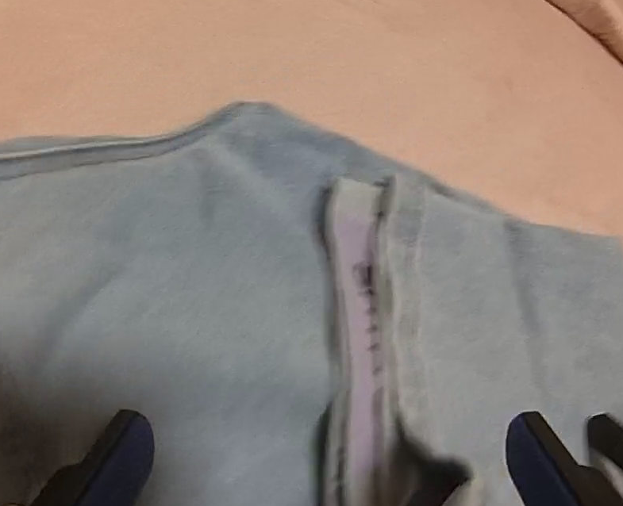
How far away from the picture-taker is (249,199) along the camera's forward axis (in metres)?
0.163

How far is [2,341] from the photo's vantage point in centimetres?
10.6

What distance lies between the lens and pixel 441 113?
26.2 cm

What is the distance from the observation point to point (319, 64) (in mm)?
230

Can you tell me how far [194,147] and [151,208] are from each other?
3.0 centimetres

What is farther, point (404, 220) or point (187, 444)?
point (404, 220)

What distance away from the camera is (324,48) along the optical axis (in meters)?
0.239

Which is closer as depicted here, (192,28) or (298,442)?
(298,442)

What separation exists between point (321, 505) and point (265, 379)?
4.1 cm

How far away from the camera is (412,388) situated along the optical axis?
158mm

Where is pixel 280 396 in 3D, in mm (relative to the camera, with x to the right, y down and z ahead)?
(-9, 42, 137)

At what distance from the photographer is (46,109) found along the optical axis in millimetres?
151

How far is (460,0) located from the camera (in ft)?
1.260

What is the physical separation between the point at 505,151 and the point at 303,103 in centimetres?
14.0

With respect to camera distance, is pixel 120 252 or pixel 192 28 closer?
pixel 120 252

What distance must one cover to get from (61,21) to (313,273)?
15.3 cm

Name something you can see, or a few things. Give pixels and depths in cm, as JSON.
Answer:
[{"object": "pants", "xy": [144, 275], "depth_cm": 13.4}, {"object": "purple strip", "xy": [362, 315], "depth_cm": 16.3}]

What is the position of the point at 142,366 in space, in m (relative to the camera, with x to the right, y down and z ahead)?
(-0.046, 0.030, 0.122)
